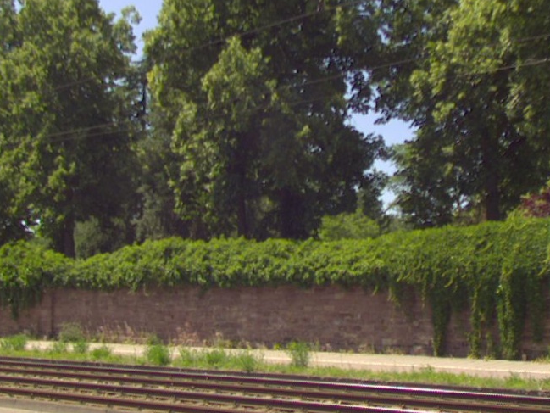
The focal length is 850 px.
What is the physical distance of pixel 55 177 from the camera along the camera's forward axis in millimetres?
32425

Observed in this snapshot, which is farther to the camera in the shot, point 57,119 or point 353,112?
point 57,119

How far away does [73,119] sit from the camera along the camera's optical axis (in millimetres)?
34986

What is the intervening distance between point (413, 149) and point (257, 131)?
685 cm

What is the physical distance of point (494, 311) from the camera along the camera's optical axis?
67.0ft

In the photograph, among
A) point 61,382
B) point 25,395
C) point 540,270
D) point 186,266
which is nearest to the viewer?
point 25,395

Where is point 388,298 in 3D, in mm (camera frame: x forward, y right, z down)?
(22285, 2943, 2343)

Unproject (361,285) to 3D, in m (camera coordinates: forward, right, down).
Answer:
(22.42, 2.25, 2.03)

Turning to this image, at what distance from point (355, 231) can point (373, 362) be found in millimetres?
39026

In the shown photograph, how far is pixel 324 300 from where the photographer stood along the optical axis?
23441 mm

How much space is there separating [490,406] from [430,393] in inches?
86.7

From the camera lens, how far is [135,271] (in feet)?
89.9

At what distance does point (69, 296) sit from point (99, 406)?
57.2ft

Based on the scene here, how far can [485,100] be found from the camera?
26197 millimetres

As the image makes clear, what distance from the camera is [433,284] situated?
21139mm

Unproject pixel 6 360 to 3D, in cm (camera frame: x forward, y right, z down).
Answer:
(2281, -750, 416)

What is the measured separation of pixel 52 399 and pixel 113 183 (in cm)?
2646

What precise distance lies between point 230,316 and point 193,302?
1577 millimetres

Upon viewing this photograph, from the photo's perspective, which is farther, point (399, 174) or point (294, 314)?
point (399, 174)

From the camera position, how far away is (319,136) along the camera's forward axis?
26.6 meters

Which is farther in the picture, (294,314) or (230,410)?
(294,314)

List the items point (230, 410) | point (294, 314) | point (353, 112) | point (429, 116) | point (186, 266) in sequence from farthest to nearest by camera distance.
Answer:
point (429, 116) > point (353, 112) > point (186, 266) > point (294, 314) > point (230, 410)

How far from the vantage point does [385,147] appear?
2777 cm
